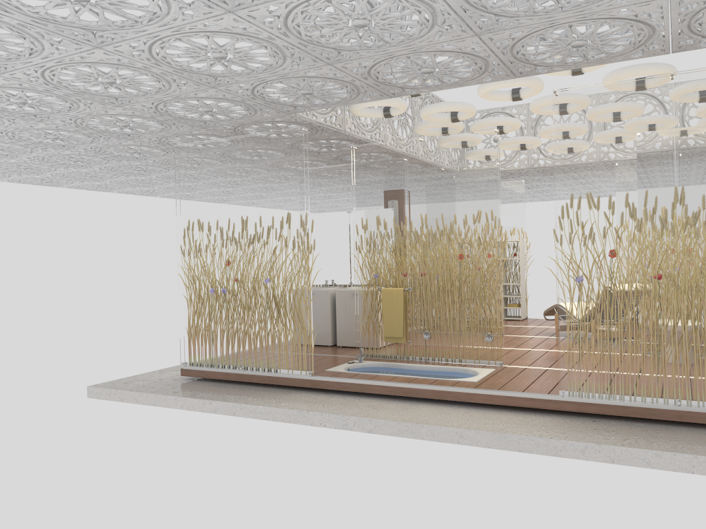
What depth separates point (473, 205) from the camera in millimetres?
6794

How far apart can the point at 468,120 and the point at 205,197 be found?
670 centimetres

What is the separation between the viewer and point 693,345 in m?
4.72

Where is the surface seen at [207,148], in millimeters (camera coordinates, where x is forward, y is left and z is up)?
(6964, 1661, 1323)

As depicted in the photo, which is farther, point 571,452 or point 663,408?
point 663,408

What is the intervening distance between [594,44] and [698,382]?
2707mm

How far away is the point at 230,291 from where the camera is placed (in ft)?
22.5

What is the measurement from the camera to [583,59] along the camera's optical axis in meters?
4.96

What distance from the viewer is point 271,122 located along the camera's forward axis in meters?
6.93

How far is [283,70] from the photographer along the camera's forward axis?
5053 mm

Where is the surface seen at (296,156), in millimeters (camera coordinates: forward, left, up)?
(6398, 588, 1129)

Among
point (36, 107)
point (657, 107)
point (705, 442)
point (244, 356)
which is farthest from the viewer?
point (244, 356)

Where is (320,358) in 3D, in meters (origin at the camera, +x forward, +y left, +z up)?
(7.53, 0.39, -1.16)

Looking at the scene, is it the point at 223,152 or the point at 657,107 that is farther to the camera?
the point at 223,152

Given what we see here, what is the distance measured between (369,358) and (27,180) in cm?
768

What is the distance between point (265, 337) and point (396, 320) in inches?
61.5

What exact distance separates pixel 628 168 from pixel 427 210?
99.9 inches

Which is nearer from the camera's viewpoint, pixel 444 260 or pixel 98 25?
pixel 98 25

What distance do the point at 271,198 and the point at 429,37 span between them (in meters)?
2.77

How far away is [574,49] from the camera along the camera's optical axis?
15.5 feet

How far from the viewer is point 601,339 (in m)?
5.03

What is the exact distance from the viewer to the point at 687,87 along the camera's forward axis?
15.4 ft

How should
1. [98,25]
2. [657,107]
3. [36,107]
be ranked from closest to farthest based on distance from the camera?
[98,25] → [657,107] → [36,107]
